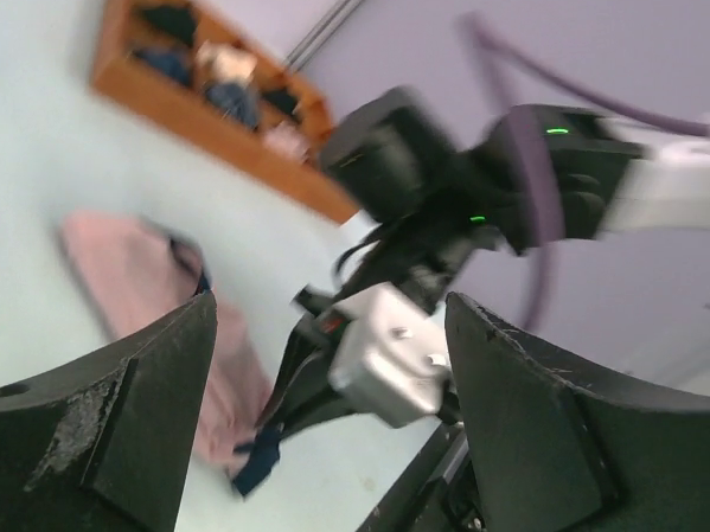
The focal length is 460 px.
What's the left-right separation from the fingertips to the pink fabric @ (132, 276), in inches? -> Left by 5.8in.
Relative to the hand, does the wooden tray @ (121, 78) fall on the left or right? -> Left.
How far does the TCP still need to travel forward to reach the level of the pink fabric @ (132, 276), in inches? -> About 4.7in.
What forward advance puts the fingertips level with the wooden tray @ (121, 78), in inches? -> About 12.0in.
